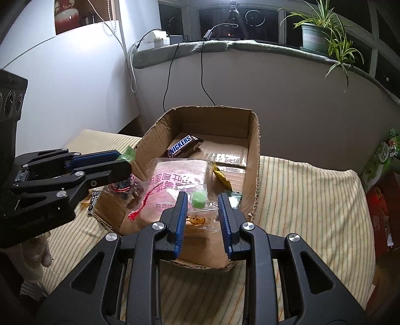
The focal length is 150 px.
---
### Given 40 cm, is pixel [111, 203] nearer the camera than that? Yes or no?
Yes.

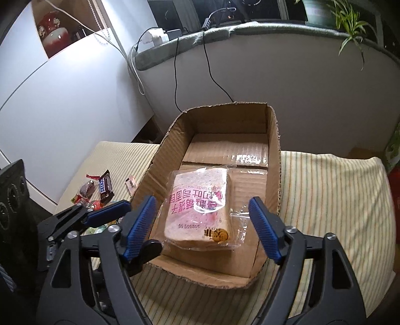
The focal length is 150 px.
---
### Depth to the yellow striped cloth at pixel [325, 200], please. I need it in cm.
Approximately 16.1 cm.

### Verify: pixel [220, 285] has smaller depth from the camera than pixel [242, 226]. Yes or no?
Yes.

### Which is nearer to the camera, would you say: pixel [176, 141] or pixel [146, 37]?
That's pixel [176, 141].

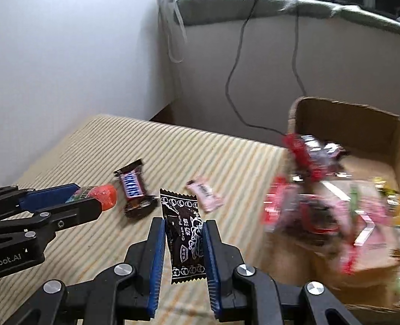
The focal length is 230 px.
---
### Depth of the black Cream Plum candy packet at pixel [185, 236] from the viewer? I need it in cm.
I'd estimate 11.8 cm.

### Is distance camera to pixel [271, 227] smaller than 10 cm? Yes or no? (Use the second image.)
Yes.

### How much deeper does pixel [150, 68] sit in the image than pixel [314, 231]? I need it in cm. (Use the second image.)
Pixel [150, 68] sits 39.3 cm further back.

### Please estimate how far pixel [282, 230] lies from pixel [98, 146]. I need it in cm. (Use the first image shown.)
About 44.3 cm apart.

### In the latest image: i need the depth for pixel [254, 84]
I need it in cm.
It's 57.4 cm away.

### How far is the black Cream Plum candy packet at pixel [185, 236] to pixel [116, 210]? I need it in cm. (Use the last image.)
roughly 17.1 cm

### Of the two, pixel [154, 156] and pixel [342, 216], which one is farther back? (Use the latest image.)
I think pixel [154, 156].

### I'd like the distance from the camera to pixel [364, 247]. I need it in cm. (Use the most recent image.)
The depth is 13.1 cm.

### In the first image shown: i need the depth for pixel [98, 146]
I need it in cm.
Close to 34.8 cm.

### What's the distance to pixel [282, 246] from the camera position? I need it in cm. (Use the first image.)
I'd say 6.4 cm.

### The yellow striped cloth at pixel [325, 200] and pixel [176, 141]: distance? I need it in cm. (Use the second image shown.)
About 26.8 cm apart.

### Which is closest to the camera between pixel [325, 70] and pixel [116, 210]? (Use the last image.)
Pretty sure it's pixel [116, 210].

